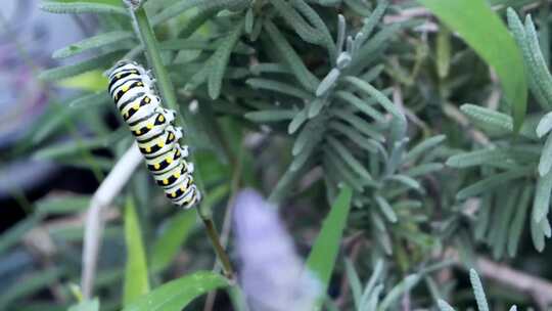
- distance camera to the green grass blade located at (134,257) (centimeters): 34.5
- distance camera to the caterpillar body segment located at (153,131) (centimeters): 29.2
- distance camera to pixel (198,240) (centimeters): 41.3
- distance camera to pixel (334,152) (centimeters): 32.6
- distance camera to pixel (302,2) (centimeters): 28.8
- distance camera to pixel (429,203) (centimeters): 35.4
